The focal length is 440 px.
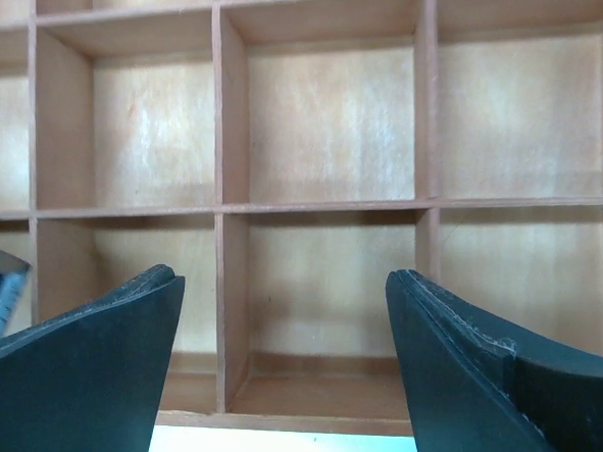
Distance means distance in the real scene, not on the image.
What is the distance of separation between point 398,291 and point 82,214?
0.134 meters

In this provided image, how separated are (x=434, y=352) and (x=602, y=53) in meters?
0.166

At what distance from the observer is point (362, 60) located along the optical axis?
0.656 ft

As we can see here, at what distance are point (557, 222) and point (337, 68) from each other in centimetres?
11.8

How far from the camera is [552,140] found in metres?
0.195

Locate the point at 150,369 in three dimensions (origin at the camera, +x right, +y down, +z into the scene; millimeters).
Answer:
(-41, 39, 118)

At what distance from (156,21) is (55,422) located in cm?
15.9

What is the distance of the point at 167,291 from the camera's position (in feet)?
0.440

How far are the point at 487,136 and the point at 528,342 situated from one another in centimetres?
13.6

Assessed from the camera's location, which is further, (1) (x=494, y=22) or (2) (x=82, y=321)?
(1) (x=494, y=22)

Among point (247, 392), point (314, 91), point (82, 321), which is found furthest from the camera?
point (314, 91)

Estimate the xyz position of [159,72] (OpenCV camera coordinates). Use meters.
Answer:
(-0.069, -0.074, 0.212)

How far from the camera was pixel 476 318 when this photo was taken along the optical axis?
0.097 metres

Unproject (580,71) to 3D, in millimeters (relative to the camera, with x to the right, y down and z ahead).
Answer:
(121, -67, 193)

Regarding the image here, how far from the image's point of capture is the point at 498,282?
0.641ft

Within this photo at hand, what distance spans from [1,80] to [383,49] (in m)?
0.194

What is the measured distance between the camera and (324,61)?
202 mm

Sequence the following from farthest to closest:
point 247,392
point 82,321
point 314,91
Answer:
1. point 314,91
2. point 247,392
3. point 82,321

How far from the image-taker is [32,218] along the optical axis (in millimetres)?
176

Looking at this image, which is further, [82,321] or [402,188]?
[402,188]

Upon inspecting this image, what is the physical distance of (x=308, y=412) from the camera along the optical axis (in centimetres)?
16.4

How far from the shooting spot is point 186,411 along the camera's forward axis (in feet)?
0.544

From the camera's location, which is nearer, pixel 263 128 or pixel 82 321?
pixel 82 321
